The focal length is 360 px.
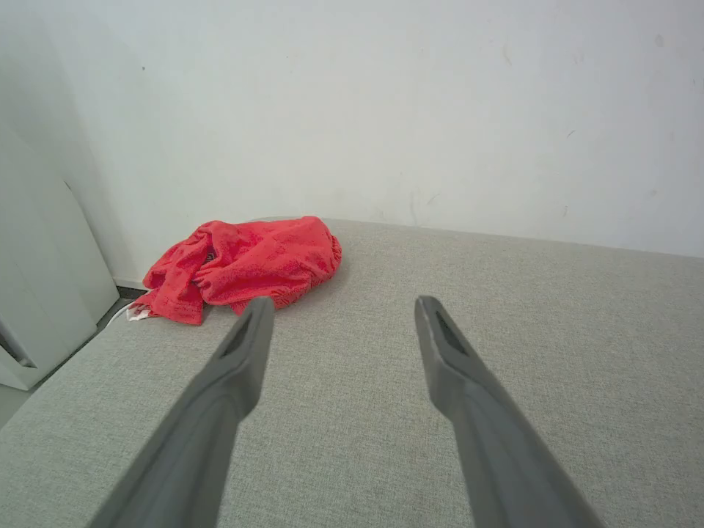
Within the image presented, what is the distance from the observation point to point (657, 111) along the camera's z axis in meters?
0.508

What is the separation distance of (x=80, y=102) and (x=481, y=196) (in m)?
0.845

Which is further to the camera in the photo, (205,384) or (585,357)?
(585,357)

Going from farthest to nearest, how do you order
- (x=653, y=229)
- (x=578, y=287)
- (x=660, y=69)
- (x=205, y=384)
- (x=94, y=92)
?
1. (x=94, y=92)
2. (x=653, y=229)
3. (x=660, y=69)
4. (x=578, y=287)
5. (x=205, y=384)

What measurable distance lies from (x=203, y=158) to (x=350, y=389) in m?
0.644

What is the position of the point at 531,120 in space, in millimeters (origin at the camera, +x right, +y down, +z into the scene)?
(283, -227, 559)

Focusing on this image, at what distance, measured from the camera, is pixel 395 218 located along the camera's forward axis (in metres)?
0.710

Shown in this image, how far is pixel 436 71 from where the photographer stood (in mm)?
557

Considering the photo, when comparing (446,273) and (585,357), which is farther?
(446,273)

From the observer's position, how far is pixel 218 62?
63.5 cm

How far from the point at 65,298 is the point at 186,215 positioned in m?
0.332

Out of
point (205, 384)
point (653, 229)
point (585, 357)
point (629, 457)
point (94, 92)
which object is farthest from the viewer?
point (94, 92)

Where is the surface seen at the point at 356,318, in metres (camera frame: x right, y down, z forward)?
(0.004, 0.051, 0.341)

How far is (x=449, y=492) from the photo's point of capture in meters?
0.220

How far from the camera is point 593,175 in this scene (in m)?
0.578

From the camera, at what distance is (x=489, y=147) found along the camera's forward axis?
0.597m

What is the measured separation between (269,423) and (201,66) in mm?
647

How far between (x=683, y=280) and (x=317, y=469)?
439 millimetres

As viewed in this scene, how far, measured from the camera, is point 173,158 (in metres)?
0.767

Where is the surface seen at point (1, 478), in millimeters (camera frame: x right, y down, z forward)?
(-257, 158, 257)

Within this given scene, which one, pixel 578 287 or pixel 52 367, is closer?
pixel 578 287

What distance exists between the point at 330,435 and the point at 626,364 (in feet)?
0.778

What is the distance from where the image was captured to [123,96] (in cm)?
71.7
